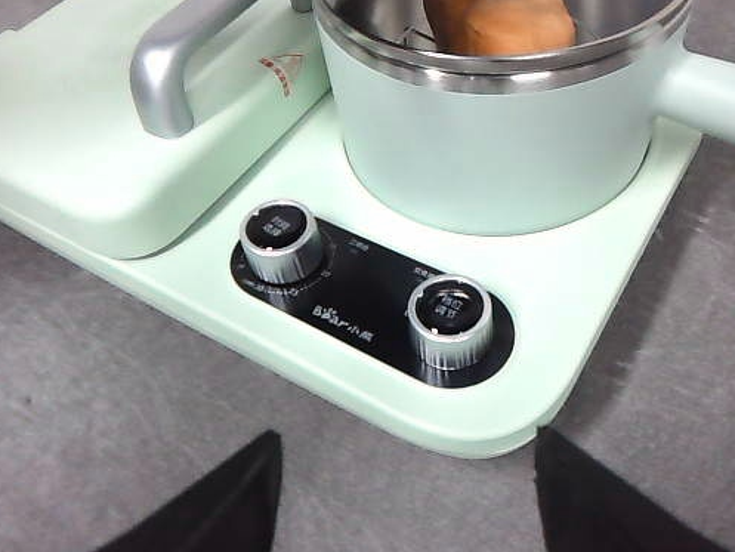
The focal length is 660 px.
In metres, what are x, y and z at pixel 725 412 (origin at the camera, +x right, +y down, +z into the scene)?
(0.161, 0.061, 0.293)

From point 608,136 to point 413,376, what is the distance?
0.407ft

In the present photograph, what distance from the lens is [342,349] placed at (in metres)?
0.273

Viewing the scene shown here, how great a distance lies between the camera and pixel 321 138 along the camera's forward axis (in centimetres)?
35.4

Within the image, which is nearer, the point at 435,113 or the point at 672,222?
the point at 435,113

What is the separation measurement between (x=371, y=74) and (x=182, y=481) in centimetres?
19.6

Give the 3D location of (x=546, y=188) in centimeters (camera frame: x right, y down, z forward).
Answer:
(7.5, -3.7, 27.7)

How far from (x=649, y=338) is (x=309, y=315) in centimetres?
16.7

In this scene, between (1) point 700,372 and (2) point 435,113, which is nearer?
(2) point 435,113

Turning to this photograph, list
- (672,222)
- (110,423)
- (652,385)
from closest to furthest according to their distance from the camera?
(652,385)
(110,423)
(672,222)

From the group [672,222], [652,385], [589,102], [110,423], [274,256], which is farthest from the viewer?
[672,222]

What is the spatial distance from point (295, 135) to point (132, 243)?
4.08 inches

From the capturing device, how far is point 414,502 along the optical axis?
286 mm

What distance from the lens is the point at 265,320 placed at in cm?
28.6

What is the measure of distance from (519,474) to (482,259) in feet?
0.314

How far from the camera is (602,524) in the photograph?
0.276 feet

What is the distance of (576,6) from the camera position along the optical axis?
0.321 meters

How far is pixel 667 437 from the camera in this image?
0.290 meters

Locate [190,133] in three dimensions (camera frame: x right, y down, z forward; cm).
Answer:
(-8.1, -6.5, 31.4)

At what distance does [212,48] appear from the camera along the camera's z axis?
333mm

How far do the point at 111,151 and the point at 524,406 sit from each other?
21.5 cm

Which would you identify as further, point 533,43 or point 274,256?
point 274,256

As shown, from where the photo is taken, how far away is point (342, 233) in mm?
311
